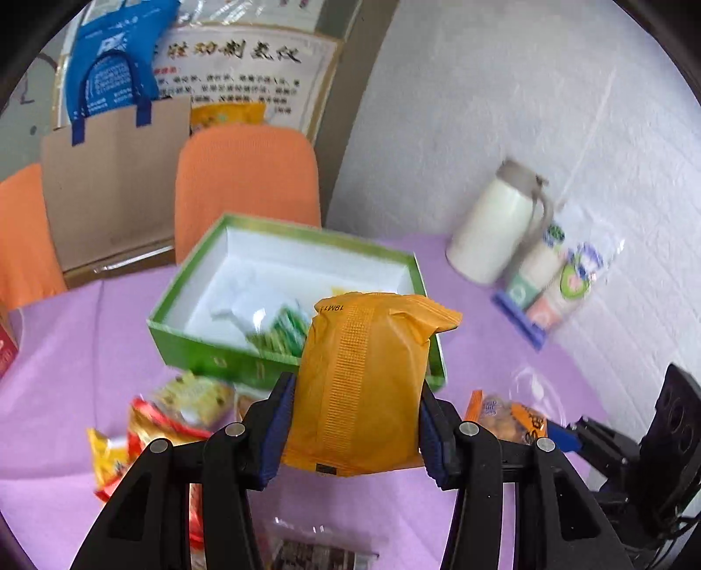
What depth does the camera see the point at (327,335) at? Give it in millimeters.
110
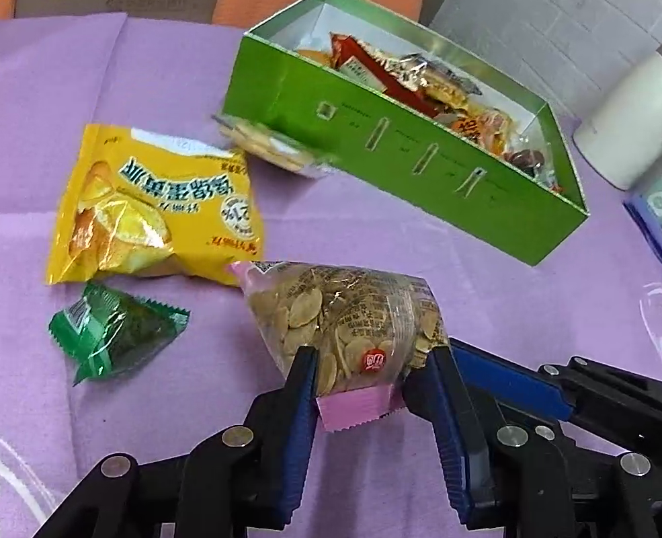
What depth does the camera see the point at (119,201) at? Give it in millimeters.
169
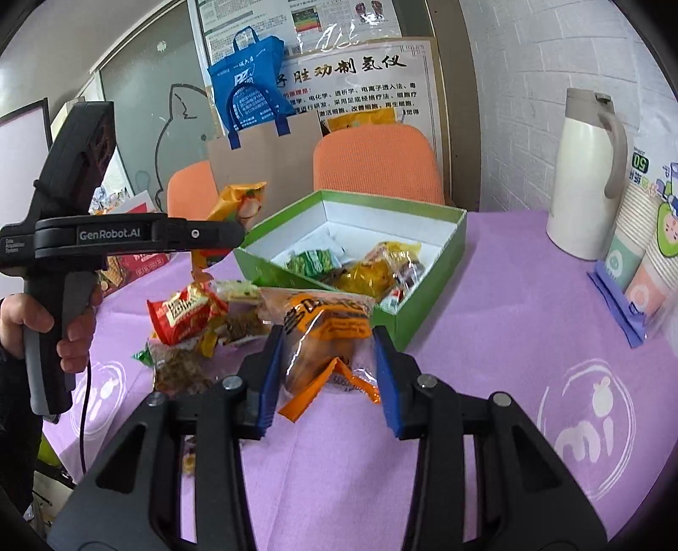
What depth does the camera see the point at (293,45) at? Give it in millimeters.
738
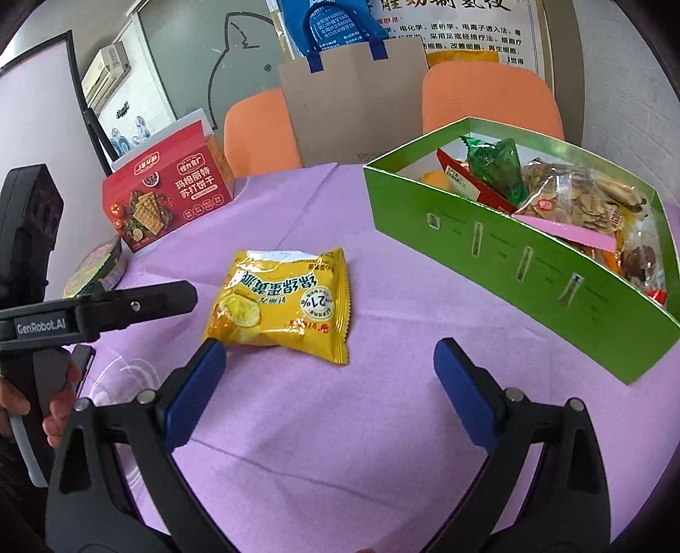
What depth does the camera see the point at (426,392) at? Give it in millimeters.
135
